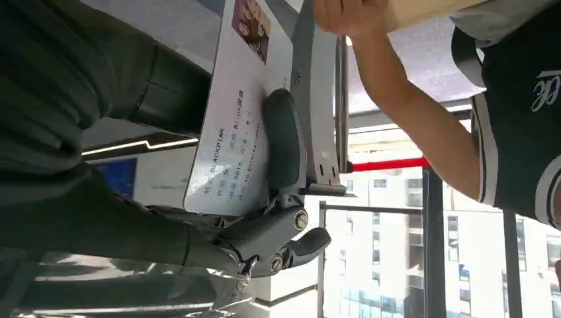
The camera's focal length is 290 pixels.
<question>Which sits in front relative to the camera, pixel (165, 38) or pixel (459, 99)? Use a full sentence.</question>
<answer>Measured from the camera, the closer of pixel (165, 38) and pixel (459, 99) is pixel (165, 38).</answer>
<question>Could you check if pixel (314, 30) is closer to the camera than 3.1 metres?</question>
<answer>yes</answer>
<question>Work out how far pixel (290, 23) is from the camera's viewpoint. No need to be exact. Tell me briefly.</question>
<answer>The camera depth at pixel (290, 23) is 1.7 metres.</answer>
